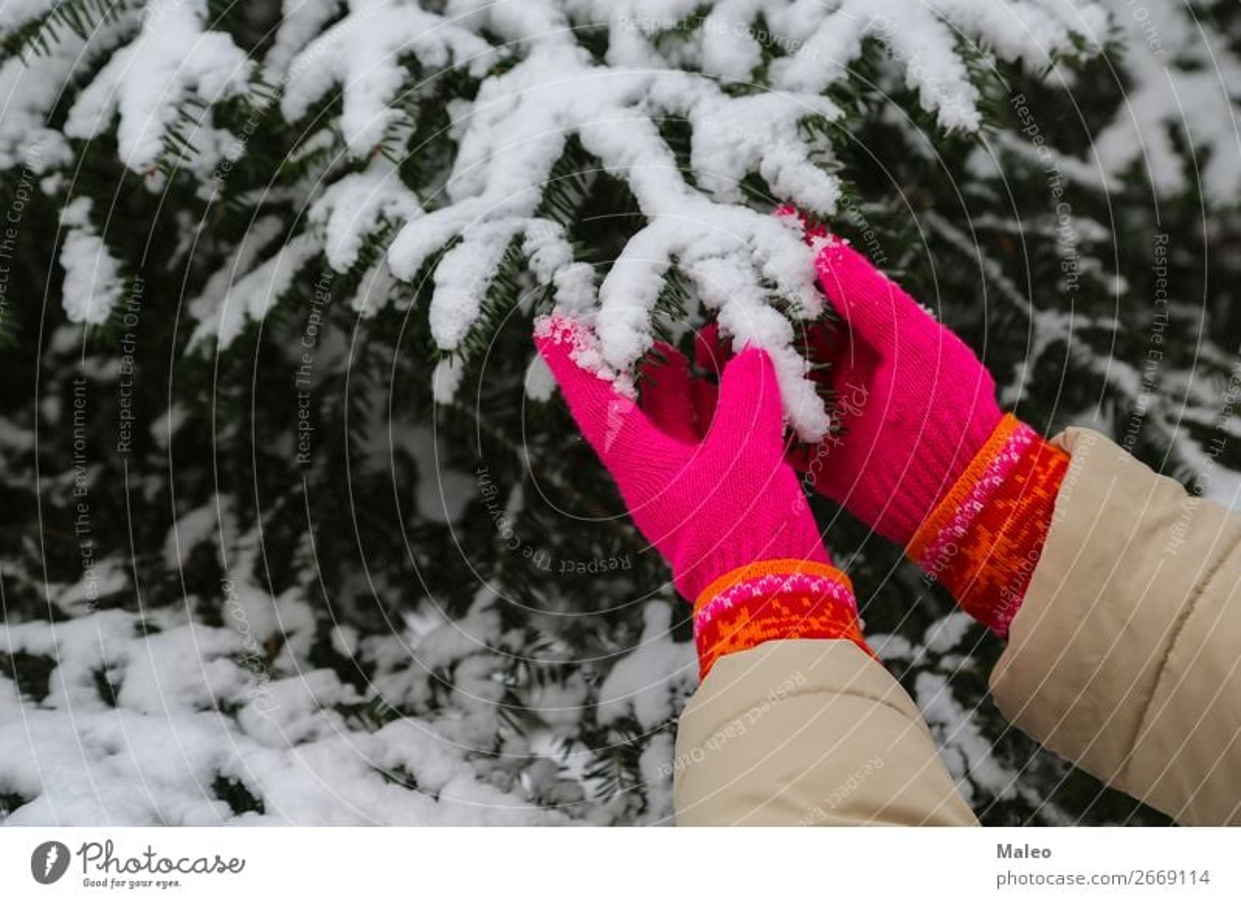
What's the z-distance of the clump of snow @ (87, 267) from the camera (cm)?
Approximately 65.3 centimetres.
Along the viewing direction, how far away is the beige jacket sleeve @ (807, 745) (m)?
Depth: 0.555 metres.
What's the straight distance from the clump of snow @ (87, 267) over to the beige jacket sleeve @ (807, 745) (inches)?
Just about 16.9 inches.
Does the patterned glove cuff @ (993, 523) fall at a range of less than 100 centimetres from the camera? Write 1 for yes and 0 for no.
1
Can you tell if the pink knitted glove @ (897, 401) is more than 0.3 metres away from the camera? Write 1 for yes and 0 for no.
1
